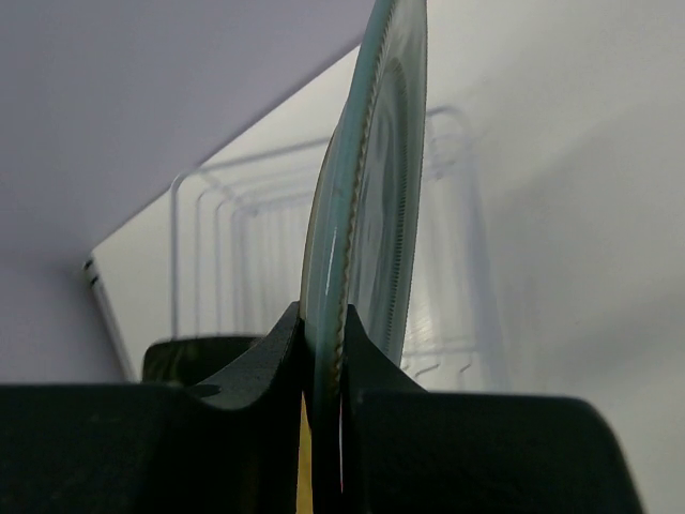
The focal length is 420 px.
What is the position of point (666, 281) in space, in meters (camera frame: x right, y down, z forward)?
(0.298, 0.020, 0.379)

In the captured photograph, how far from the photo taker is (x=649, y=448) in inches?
14.28

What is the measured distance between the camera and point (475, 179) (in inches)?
17.72

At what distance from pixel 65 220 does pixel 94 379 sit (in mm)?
220

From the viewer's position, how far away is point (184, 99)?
0.49 meters

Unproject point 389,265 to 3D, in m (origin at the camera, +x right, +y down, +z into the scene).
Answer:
(0.028, 0.003, 0.241)

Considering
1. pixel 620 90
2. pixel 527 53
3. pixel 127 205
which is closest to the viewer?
pixel 620 90

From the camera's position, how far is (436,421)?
0.105 ft

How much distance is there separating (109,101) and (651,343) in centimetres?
58.8

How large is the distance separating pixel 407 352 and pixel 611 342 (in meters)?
0.19

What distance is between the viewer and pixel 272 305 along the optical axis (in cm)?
50.8

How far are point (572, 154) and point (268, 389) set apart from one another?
1.465 feet

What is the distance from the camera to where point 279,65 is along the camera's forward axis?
1.680 ft

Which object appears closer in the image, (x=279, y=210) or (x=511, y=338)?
(x=511, y=338)

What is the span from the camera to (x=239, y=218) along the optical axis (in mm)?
542

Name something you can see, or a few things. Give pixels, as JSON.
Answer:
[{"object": "round teal-grey plate", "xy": [369, 193]}, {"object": "clear wire dish rack", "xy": [455, 203]}]

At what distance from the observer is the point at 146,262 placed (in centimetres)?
58.3

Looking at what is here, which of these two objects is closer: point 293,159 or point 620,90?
point 620,90
